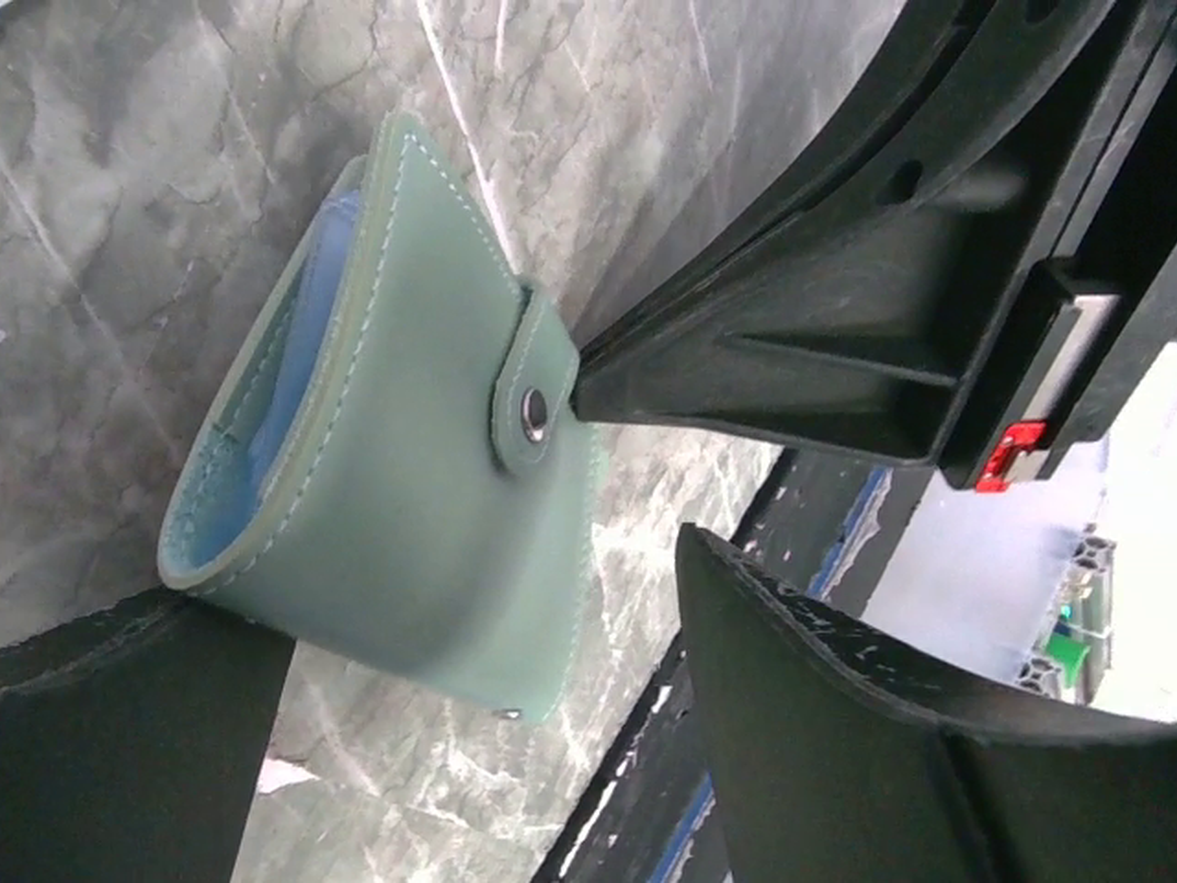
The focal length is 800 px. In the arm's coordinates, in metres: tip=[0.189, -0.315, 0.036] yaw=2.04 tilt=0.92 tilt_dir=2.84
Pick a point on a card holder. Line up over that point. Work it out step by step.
Card holder: at (387, 534)
Spot straight below the gripper: (486, 539)
Gap right in the image ≈ -0.033 m
Gap up in the image ≈ 0.015 m
Image right, in the arm's axes = (cos(yaw), sin(yaw)) = (cos(2.04), sin(2.04)) = (-0.452, 0.892)
Image up, in the arm's axes = (-sin(yaw), cos(yaw)) = (-0.892, -0.452)
Move = gap right * image right + gap up * image up = -0.033 * (-0.452, 0.892) + 0.015 * (-0.892, -0.452) = (0.002, -0.036) m
Goal = tip + move = (0.189, -0.315) + (0.002, -0.036) = (0.191, -0.351) m
Distance to move = sqrt(0.002^2 + (-0.036)^2) = 0.036 m
Lined up before the move (within 0.02 m)? 0.036 >= 0.02, so no
